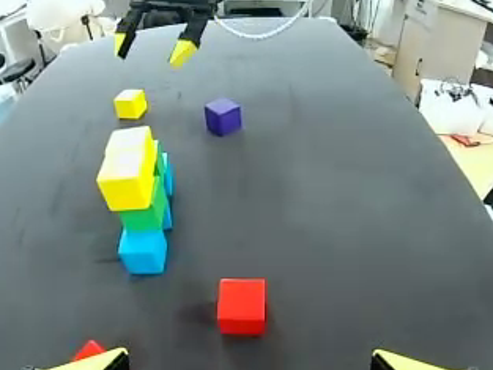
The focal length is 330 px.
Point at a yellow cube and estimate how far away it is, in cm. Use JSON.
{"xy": [126, 172], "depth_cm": 20.7}
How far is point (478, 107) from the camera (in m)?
1.547
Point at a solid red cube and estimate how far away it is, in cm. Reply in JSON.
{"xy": [241, 296], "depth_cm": 22.0}
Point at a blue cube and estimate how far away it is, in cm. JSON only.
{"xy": [140, 249], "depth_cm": 24.0}
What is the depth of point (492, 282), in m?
0.245
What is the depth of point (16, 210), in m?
0.313
